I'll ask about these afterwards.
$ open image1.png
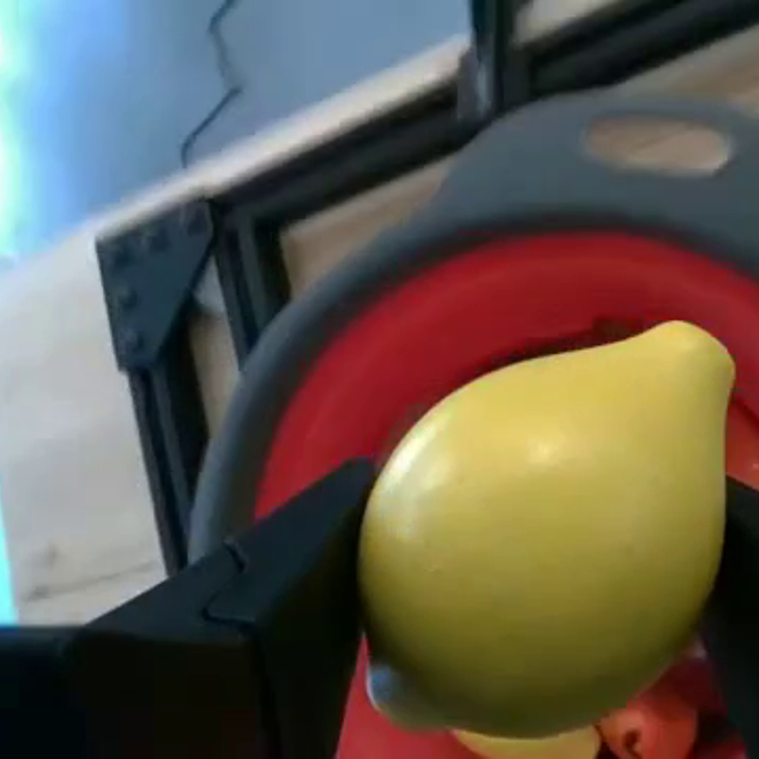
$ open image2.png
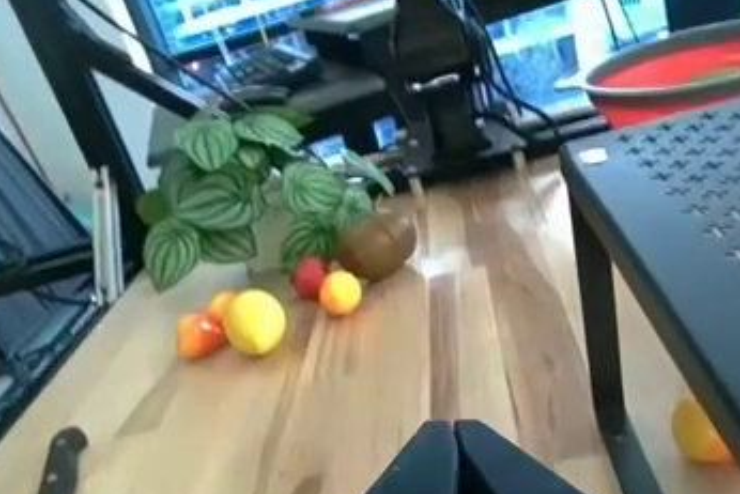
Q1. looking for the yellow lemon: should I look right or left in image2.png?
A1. left

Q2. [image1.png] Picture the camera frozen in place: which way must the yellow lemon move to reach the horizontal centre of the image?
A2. left

